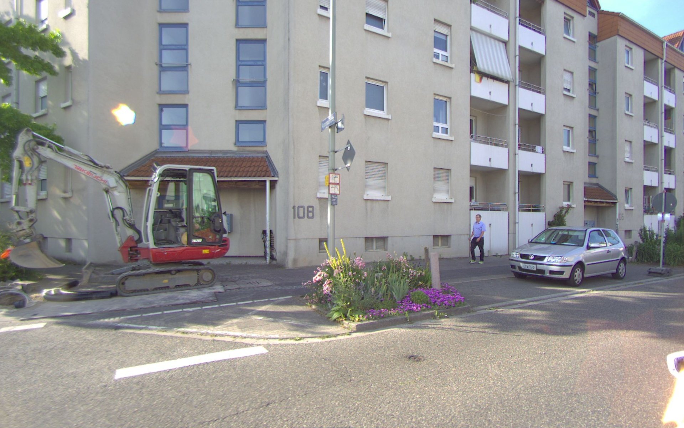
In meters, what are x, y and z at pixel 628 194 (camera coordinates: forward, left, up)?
(21.86, -17.67, 1.31)

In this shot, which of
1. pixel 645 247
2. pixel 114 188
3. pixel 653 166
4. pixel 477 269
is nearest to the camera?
pixel 114 188

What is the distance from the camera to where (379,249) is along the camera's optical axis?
12239mm

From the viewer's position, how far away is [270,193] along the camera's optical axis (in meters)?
11.7

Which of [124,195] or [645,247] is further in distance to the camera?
[645,247]

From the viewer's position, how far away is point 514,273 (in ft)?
31.6

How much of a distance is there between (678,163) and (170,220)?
34.0 meters

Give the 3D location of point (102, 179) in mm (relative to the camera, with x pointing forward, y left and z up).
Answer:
(7083, 4889, 712)

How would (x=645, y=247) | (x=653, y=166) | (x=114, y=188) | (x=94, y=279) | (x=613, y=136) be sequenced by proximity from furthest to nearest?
1. (x=653, y=166)
2. (x=613, y=136)
3. (x=645, y=247)
4. (x=114, y=188)
5. (x=94, y=279)

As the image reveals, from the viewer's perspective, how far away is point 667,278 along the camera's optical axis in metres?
9.62

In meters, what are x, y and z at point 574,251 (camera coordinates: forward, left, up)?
(8.54, -5.59, -0.83)

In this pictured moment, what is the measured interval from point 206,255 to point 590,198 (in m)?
20.6

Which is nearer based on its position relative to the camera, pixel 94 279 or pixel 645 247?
pixel 94 279

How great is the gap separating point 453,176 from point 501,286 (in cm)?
679

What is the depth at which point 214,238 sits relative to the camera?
7541 millimetres

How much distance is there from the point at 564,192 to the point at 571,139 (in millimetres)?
2753

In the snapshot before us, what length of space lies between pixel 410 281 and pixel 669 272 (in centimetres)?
924

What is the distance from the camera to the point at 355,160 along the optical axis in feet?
38.5

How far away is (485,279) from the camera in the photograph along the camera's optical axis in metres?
8.98

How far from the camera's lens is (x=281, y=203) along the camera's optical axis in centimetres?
1071

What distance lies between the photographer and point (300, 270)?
32.3ft

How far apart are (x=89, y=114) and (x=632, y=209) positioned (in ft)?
92.7

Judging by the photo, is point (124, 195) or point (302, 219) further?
point (302, 219)
